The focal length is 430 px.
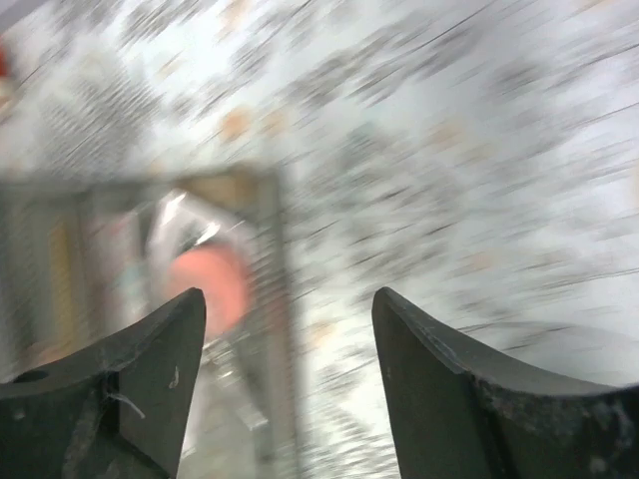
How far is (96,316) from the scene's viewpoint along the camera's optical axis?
0.900 ft

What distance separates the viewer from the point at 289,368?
272mm

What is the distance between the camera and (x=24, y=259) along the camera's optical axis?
0.22 metres

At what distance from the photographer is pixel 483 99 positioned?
0.22m

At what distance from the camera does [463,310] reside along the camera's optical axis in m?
0.23

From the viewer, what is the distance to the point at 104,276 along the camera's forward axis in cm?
27.6

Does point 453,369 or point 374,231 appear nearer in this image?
point 453,369

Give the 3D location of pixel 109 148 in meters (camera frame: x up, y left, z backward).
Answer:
(0.067, 0.154, -0.307)

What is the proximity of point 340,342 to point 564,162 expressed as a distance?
0.15 m

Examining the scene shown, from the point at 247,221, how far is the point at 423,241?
0.357 feet

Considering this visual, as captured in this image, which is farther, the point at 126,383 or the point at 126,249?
the point at 126,249

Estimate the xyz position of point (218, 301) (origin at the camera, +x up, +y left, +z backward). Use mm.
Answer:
(-38, 62, -258)

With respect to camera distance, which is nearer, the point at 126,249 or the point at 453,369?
the point at 453,369

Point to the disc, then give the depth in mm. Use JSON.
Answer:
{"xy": [216, 282], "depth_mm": 256}

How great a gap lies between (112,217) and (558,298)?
0.26 m

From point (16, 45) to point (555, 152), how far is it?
1.287 ft

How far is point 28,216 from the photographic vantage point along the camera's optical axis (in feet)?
0.73

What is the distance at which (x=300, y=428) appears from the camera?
10.78 inches
